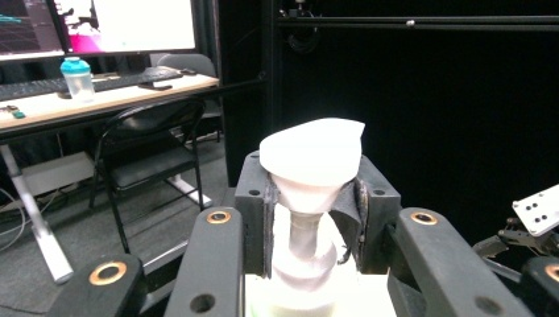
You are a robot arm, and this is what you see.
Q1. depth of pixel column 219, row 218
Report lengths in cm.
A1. 7.2 cm

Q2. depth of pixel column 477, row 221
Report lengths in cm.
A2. 112.1 cm

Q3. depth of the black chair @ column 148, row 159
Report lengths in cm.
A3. 133.4 cm

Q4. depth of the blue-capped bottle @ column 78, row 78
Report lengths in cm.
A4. 103.8 cm

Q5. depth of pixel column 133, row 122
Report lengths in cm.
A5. 108.1 cm

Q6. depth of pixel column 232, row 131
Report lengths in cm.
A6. 147.4 cm

